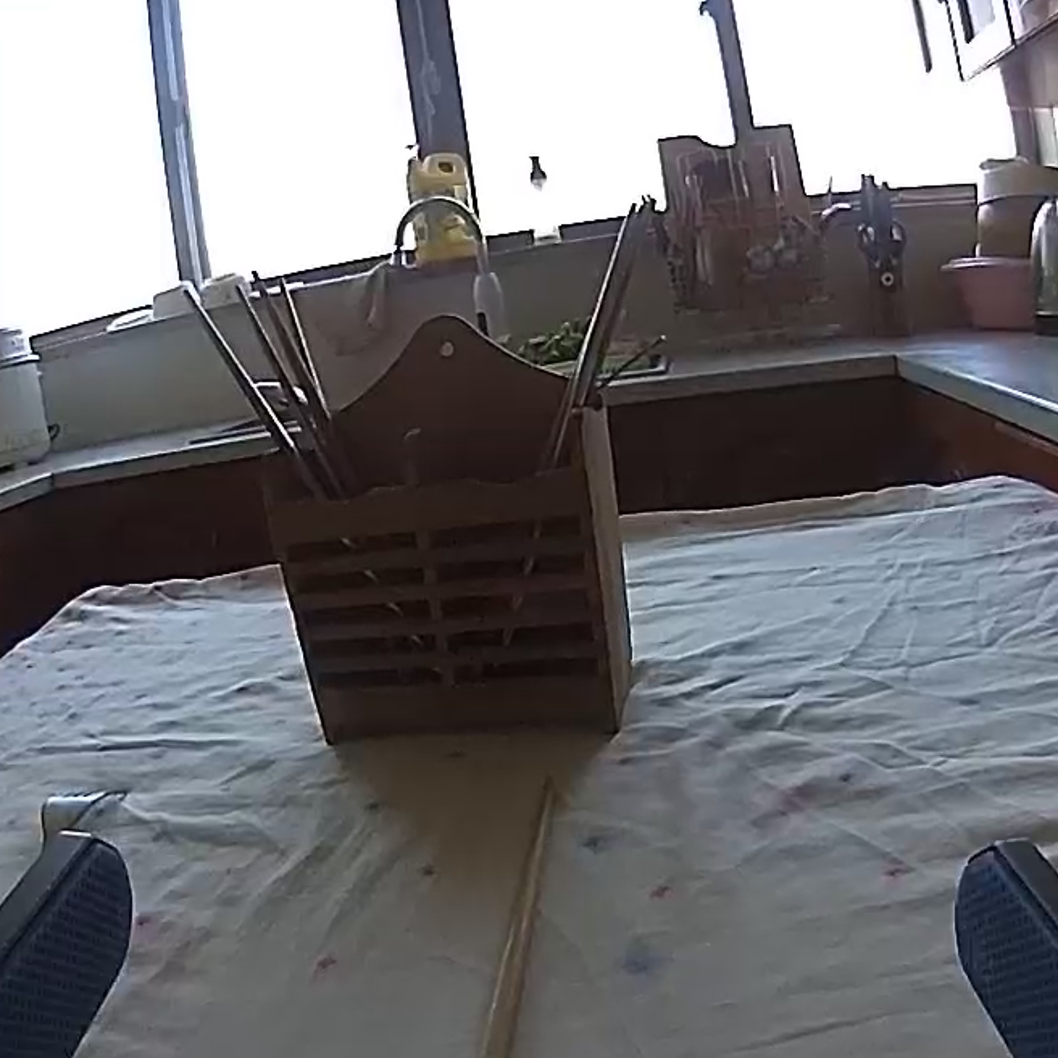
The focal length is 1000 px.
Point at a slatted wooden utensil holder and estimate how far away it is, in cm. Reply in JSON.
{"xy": [457, 592], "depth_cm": 42.3}
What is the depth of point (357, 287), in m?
1.99
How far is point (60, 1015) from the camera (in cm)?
8.7
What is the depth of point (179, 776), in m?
0.43
